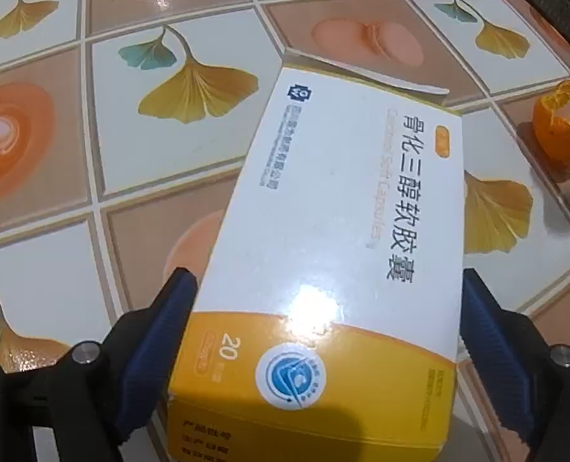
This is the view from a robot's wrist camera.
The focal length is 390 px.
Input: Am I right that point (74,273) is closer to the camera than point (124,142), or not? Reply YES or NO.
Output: YES
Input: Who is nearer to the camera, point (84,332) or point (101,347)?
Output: point (101,347)
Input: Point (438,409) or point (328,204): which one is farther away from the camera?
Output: point (328,204)
